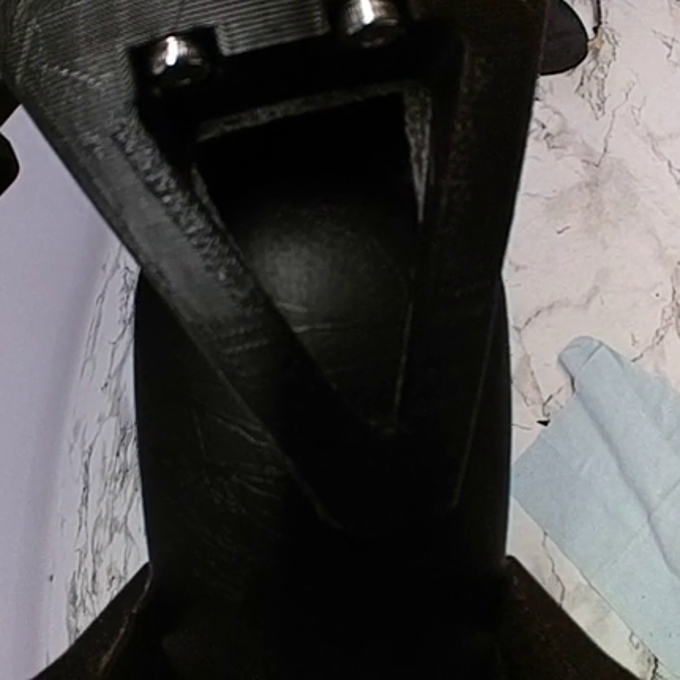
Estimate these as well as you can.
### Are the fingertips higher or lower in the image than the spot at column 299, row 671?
higher

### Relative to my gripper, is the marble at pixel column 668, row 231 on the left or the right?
right

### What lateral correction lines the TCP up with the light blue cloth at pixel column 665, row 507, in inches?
right 5.6

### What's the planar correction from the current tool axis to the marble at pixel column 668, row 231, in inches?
right 6.4, up 1.2

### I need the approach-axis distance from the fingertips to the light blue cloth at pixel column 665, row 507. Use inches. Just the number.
2.8

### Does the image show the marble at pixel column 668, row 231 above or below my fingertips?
above

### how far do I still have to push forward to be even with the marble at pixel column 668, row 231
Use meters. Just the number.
0.153

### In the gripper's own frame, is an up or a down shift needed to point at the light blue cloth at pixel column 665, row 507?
down

